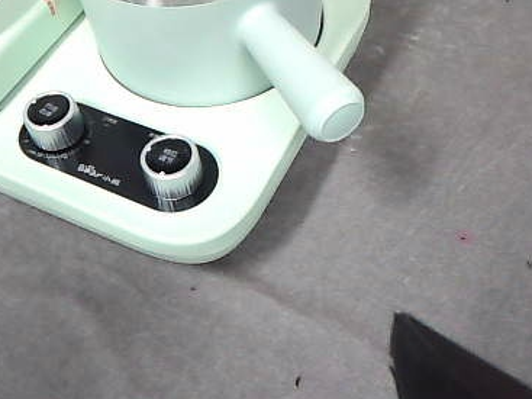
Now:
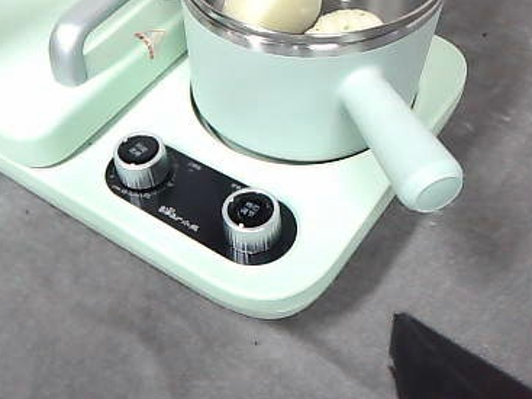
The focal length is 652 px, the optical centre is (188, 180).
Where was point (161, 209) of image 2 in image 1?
[80, 168]
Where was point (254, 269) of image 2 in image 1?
[180, 215]
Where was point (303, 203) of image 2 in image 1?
[220, 144]
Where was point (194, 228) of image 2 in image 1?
[116, 182]
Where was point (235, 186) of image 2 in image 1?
[151, 135]
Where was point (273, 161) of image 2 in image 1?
[185, 107]
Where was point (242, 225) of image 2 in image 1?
[163, 173]
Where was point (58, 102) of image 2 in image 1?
out of view
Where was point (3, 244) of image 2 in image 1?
out of view
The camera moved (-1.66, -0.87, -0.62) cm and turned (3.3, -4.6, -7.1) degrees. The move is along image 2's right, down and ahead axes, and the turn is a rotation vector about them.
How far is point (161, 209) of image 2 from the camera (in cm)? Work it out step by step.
In image 1: (80, 168)
Lens distortion: small
Corrected for the turn = (80, 168) rotated by (-3.3, 4.6, 7.1) degrees = (133, 196)
Disparity in x = 133 - 161 = -28 px
Pixels from centre = 133 - 188 = -55 px
Depth = (focal length × move right - pixels from centre × move ahead) / disparity = (652 × (-1.66) - (-55) × (-0.62)) / (-28) = (-1082.32 - 34.1) / (-28) = -1116.42 / (-28) = 39.9 cm
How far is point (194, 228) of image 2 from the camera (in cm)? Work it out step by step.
In image 1: (116, 182)
Lens distortion: small
Corrected for the turn = (116, 182) rotated by (-3.3, 4.6, 7.1) degrees = (166, 214)
Disparity in x = 166 - 194 = -28 px
Pixels from centre = 166 - 188 = -22 px
Depth = (focal length × move right - pixels from centre × move ahead) / disparity = (652 × (-1.66) - (-22) × (-0.62)) / (-28) = (-1082.32 - 13.64) / (-28) = -1095.96 / (-28) = 39.1 cm
